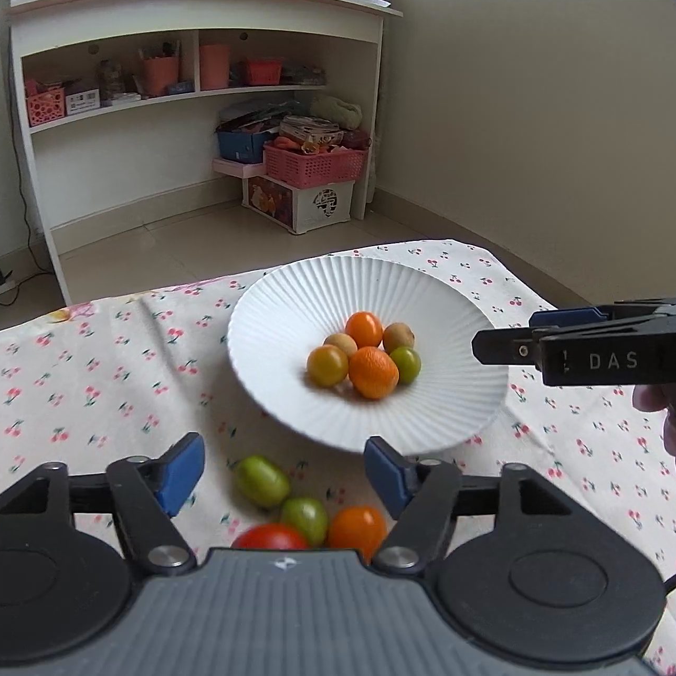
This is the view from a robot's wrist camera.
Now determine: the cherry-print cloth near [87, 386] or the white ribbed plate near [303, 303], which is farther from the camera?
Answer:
The white ribbed plate sits farther back.
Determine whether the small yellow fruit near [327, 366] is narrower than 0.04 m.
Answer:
Yep.
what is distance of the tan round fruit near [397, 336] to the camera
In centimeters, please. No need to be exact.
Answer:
It's about 30 cm away.
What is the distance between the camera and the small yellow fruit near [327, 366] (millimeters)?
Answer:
265 mm, roughly.
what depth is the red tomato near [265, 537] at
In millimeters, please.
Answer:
About 176 mm from the camera.
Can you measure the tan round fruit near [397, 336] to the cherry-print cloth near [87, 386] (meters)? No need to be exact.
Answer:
Looks like 0.25 m.
